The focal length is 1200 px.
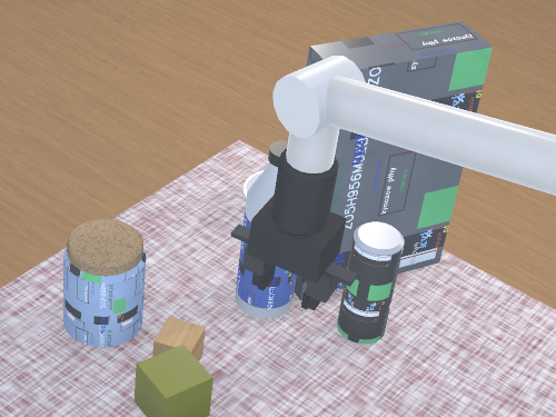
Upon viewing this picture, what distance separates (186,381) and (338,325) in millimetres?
218

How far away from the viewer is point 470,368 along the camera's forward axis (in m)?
1.28

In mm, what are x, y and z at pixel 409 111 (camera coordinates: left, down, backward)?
(-108, -79, -975)

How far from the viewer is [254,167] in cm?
153.4

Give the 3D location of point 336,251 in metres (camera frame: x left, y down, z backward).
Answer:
(-0.057, 0.043, -1.175)

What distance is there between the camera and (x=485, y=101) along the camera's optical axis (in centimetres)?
291.5

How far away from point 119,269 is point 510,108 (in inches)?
74.28

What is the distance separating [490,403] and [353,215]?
0.25 metres

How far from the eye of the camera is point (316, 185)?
109.5cm

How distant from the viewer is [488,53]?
48.98 inches

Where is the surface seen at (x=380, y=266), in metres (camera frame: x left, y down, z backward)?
(-0.105, 0.059, -1.223)

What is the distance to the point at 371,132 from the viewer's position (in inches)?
39.65

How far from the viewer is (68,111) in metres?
2.68

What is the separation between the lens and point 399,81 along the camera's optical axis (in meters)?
1.21

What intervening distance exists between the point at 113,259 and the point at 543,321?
1.640 feet

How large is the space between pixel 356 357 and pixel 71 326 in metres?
0.30

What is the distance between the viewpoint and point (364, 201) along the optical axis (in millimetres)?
1291
